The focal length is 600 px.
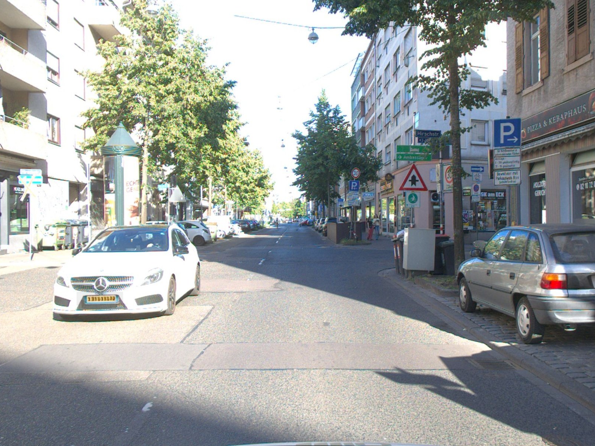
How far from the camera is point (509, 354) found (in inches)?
284

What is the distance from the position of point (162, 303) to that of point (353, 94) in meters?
62.3

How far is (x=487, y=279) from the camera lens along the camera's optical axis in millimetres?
8772

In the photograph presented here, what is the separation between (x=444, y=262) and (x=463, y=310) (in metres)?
5.75

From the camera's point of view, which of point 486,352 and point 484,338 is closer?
point 486,352

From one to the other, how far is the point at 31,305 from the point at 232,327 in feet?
15.8

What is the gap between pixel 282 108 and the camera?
39534mm

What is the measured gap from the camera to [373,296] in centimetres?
1216

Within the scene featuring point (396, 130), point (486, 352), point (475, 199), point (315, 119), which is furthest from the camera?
point (315, 119)

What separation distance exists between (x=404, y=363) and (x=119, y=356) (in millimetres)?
3159

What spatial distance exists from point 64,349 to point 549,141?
13342 millimetres

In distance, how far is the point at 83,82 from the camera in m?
35.3

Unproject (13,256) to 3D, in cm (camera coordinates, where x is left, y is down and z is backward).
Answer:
(1159, 129, -2480)

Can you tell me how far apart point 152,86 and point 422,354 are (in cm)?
2407

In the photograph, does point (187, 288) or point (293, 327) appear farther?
point (187, 288)

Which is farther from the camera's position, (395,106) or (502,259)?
(395,106)

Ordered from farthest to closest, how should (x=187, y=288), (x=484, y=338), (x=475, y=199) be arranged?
(x=475, y=199) → (x=187, y=288) → (x=484, y=338)

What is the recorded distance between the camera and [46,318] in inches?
377

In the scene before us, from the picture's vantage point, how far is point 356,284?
14.4 meters

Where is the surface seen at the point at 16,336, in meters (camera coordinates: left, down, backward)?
(3.79, 1.47, -8.21)

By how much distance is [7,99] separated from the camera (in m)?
27.5

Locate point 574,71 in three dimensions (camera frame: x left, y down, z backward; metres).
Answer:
(-7.02, -3.67, -15.04)

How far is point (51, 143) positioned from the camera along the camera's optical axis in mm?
30384
